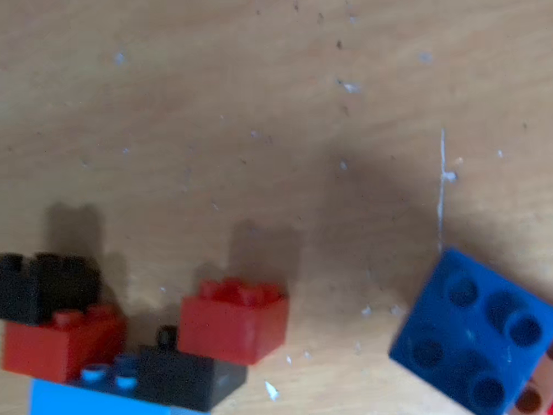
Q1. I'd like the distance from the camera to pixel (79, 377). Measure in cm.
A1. Somewhere near 15.7 centimetres.

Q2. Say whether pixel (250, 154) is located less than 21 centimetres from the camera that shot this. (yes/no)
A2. yes

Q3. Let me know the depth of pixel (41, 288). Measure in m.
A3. About 0.162 metres from the camera.

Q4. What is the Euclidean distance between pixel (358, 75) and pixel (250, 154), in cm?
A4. ~5.4 centimetres

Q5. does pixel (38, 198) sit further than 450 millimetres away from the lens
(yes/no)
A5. no

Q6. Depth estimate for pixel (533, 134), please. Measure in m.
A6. Its depth is about 0.128 metres.

